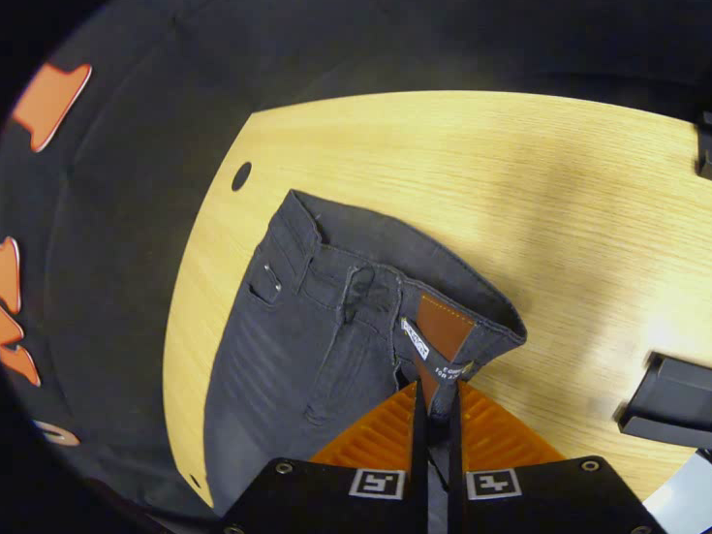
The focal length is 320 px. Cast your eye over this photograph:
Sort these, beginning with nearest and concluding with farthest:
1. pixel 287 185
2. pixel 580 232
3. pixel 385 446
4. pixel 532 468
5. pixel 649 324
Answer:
1. pixel 532 468
2. pixel 385 446
3. pixel 649 324
4. pixel 580 232
5. pixel 287 185

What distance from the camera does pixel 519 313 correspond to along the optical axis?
172 millimetres

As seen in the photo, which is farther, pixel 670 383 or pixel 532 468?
pixel 670 383

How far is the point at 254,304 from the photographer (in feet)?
1.100

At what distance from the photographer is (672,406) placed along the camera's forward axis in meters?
0.087

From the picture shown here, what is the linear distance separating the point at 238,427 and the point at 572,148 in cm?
47.4

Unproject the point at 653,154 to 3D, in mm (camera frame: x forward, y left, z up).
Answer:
(126, -199, 91)

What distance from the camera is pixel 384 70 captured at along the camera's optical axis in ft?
1.964

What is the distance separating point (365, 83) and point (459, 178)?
597 mm

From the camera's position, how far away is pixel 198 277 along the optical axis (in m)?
0.501

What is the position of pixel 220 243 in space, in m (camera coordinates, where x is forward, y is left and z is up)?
(0.462, 0.219, 0.039)

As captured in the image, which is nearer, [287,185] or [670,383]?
[670,383]

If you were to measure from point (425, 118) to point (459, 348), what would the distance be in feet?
0.806

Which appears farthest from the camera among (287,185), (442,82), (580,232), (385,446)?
(442,82)

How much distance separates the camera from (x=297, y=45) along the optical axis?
0.498 m

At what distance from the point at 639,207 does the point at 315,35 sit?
67.9 cm

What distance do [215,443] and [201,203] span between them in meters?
0.504

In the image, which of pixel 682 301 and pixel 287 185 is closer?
pixel 682 301

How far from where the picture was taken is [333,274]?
255 mm

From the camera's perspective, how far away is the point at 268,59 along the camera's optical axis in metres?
0.518

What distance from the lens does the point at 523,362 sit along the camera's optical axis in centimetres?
16.3

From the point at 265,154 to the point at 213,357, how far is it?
34.4cm

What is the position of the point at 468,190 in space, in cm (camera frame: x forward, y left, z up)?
(21.6, -8.3, 6.6)
